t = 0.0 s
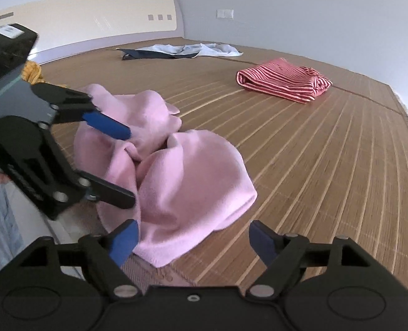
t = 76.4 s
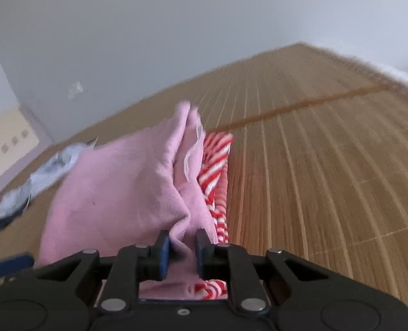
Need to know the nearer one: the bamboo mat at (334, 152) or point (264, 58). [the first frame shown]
That would be the bamboo mat at (334, 152).
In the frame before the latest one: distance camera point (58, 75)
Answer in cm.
That's 86.6 centimeters.
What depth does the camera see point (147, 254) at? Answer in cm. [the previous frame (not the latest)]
Looks like 16.8 centimeters.
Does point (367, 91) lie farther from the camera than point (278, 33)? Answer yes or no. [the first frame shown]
no
